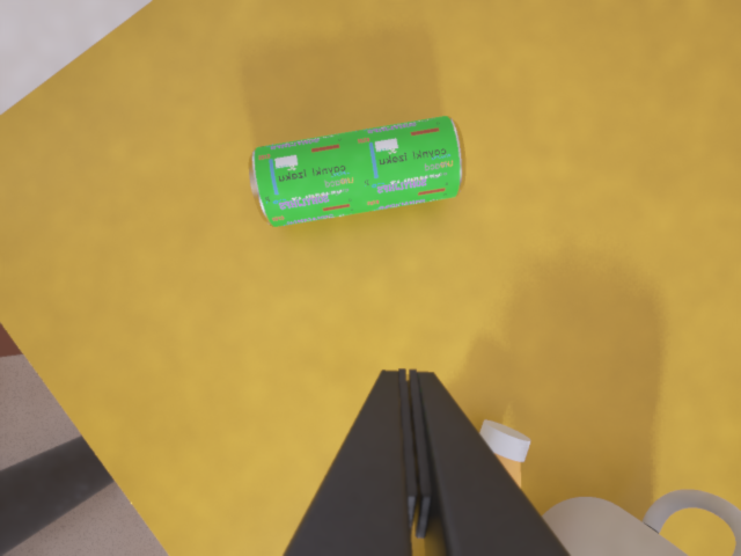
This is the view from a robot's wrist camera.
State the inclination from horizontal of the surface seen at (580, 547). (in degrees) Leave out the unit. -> 88
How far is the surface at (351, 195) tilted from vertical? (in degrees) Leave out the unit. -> 41
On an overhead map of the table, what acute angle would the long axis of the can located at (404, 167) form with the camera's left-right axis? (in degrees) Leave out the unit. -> 9
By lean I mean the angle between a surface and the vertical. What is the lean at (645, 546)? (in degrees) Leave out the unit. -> 1
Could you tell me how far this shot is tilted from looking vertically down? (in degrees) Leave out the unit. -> 5
